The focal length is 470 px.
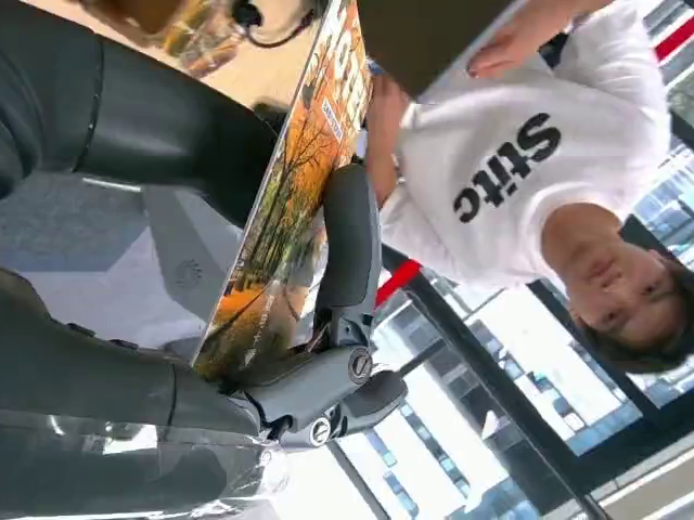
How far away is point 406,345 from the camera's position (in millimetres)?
3799

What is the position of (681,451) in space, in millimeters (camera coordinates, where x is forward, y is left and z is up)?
(3251, -2257, -1296)

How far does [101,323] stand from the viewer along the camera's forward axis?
7.174 ft

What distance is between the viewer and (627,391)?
311.6 cm

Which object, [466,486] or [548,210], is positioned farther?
[466,486]

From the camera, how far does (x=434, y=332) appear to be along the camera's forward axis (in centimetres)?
373.0

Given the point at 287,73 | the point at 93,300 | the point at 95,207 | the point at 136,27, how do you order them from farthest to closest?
the point at 93,300
the point at 95,207
the point at 287,73
the point at 136,27

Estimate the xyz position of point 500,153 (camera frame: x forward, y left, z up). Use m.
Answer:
(0.806, -0.258, 0.180)

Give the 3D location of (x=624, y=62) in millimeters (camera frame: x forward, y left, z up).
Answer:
(740, -425, 304)

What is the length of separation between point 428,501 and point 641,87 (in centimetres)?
372.6

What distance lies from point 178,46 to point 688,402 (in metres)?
3.548

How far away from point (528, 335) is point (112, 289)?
276.3cm

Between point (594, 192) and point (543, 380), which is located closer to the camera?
point (594, 192)

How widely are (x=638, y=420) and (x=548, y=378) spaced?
57.1 cm

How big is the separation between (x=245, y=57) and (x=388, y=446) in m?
3.820

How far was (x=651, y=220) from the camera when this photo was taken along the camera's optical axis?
3171 mm

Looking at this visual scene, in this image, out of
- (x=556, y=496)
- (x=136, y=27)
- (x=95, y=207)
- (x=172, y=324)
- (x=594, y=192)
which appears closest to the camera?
(x=136, y=27)

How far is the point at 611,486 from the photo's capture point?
3391mm

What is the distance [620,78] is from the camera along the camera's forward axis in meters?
0.743

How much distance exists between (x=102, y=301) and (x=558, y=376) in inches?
116.10

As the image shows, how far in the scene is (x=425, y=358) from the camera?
3738 millimetres

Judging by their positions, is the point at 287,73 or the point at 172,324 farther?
the point at 172,324

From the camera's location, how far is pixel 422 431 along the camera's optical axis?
3.763 meters
